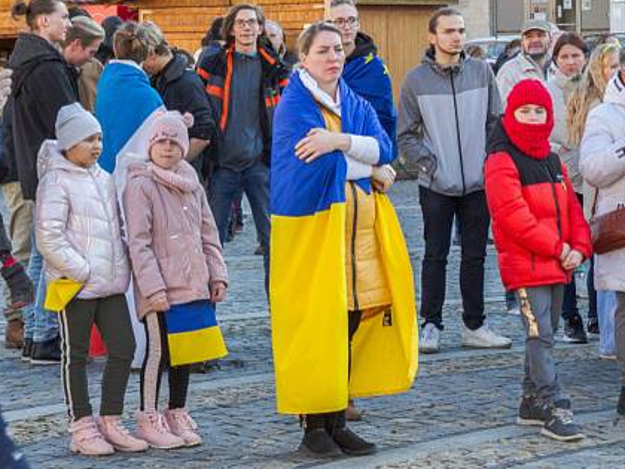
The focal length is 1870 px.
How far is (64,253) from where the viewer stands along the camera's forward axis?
8365 millimetres

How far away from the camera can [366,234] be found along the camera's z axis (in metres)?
8.25

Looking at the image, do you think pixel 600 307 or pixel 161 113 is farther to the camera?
pixel 600 307

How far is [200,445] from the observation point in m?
8.53

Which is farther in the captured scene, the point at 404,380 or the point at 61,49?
the point at 61,49

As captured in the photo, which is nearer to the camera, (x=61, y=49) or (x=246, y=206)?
(x=61, y=49)

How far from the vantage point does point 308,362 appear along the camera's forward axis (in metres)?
8.06

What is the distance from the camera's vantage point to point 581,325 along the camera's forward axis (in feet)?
37.5

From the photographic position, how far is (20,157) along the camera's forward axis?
1036 cm

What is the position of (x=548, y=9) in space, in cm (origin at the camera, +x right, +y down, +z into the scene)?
(579, -551, 4560)

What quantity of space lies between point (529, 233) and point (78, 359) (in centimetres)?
213

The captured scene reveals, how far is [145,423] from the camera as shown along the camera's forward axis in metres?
8.58

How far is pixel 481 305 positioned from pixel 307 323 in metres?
3.26

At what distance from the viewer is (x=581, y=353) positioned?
36.0 feet

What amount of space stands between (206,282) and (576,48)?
445 centimetres

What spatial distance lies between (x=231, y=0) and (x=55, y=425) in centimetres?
1561

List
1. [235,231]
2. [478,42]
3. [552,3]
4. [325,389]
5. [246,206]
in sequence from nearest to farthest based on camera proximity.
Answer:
[325,389]
[235,231]
[246,206]
[478,42]
[552,3]

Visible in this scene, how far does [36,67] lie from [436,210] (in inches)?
103

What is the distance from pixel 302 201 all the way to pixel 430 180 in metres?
3.14

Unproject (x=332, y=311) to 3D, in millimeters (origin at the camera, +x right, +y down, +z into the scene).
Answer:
(87, 332, 8046)

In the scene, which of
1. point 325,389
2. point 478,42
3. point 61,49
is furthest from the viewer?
point 478,42

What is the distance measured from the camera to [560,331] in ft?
39.1

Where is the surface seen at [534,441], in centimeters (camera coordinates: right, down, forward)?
(101, 93, 846)
